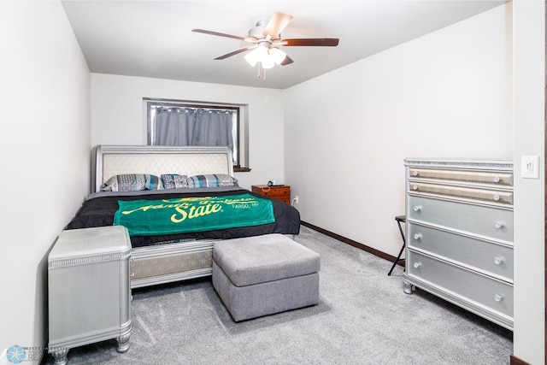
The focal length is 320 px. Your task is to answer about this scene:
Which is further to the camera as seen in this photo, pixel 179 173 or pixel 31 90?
pixel 179 173

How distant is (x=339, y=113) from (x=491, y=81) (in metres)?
2.06

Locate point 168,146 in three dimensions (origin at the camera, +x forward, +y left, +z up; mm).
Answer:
(5008, 1634, 560)

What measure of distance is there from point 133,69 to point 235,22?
2260 millimetres

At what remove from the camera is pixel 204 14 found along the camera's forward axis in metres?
2.72

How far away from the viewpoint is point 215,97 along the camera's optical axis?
542 centimetres

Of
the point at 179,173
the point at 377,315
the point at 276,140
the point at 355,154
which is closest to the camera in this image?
the point at 377,315

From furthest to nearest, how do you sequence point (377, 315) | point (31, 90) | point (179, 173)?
point (179, 173)
point (377, 315)
point (31, 90)

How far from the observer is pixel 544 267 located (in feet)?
5.27

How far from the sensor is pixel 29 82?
1736 millimetres

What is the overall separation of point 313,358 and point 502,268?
1373 mm

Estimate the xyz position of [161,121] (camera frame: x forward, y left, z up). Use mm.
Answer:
(5324, 1865, 1007)

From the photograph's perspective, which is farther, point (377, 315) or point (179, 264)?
point (179, 264)

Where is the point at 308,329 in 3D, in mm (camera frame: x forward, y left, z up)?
(2273, -251, -1042)

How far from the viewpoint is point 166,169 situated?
4.94 meters

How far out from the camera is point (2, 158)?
1.37 m

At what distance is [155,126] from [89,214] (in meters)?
2.90

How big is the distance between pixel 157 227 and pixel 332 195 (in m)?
2.70

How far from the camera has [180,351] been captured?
203 centimetres

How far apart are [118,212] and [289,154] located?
359 centimetres

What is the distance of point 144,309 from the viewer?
2.60 m

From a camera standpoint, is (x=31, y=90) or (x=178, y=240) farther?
(x=178, y=240)

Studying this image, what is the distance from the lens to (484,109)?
272 centimetres
